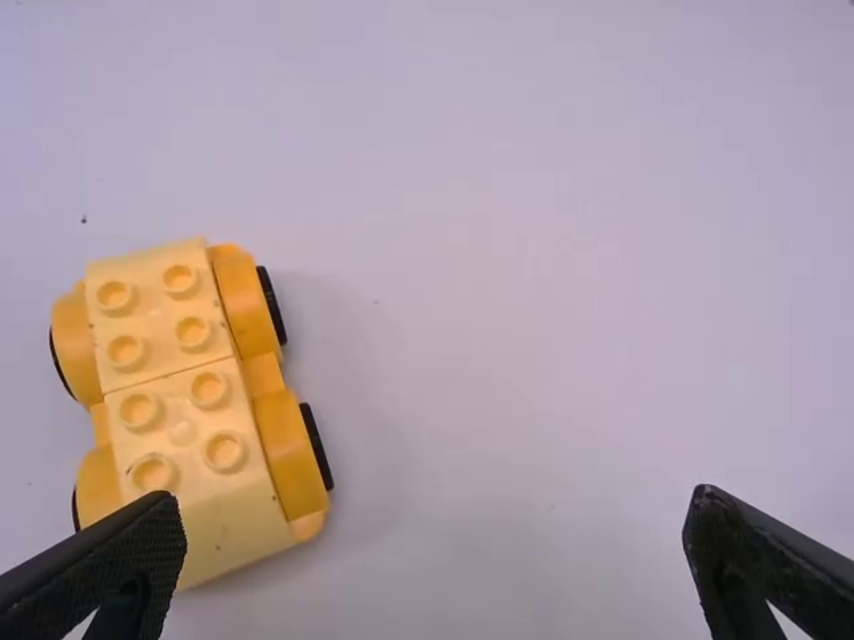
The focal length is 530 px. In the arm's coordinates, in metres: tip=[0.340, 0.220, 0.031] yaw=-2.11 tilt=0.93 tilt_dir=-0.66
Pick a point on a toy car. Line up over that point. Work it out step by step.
Toy car: pixel (167, 339)
Going straight down, the gripper lands at: (396, 546)
Gap right in the image ≈ -0.063 m
Gap up in the image ≈ 0.045 m
Image right, in the arm's axes = (cos(yaw), sin(yaw)) = (cos(-2.11), sin(-2.11)) = (-0.513, -0.858)
Image up, in the arm's axes = (-sin(yaw), cos(yaw)) = (0.858, -0.513)
Move = gap right × image right + gap up × image up = -0.063 × (-0.513, -0.858) + 0.045 × (0.858, -0.513) = (0.071, 0.031) m
New position = tip + move = (0.340, 0.220) + (0.071, 0.031) = (0.411, 0.251) m
Length of the move = √(0.071² + 0.031²) = 0.077 m
Already lined up (within 0.02 m)? 0.077 ≥ 0.02, so no
